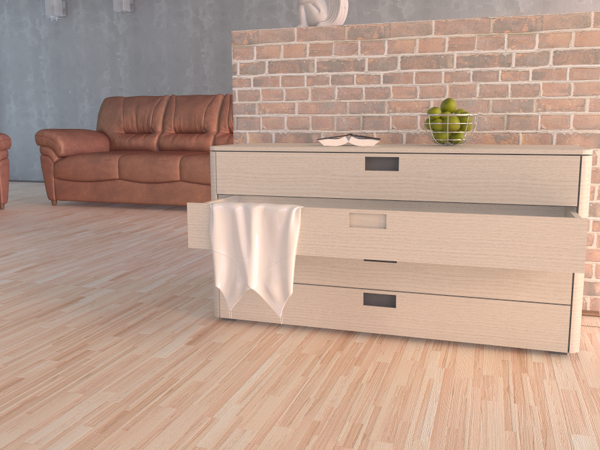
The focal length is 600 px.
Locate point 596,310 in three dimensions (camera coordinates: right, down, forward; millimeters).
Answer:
(1061, 306, 2129)

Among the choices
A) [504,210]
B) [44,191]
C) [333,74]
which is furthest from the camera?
[44,191]

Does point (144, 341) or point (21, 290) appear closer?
point (144, 341)

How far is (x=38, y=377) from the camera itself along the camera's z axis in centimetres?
165

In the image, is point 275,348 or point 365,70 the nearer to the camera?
point 275,348

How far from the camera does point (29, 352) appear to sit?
1.83 metres

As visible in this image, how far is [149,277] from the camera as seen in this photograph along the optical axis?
2.71 meters

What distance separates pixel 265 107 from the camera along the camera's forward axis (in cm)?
239

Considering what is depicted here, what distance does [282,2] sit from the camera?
19.7 ft

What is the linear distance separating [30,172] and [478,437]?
710 cm

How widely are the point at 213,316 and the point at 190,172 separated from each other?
2655 mm

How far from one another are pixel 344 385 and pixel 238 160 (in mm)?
810

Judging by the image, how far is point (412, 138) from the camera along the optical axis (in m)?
2.23

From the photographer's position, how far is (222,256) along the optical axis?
1788mm

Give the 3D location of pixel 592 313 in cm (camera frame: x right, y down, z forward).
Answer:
(105, 32, 213)

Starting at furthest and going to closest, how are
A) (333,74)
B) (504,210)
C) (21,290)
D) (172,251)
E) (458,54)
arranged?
(172,251), (21,290), (333,74), (458,54), (504,210)

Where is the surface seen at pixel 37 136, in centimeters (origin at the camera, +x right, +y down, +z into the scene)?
(-222, -75, 505)

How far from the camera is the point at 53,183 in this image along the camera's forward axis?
5.09m

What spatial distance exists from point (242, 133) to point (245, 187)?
1.74 ft

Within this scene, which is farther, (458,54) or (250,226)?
(458,54)

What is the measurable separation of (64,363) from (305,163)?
0.93 metres

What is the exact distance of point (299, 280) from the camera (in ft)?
6.47

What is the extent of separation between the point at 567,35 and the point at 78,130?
14.6 feet
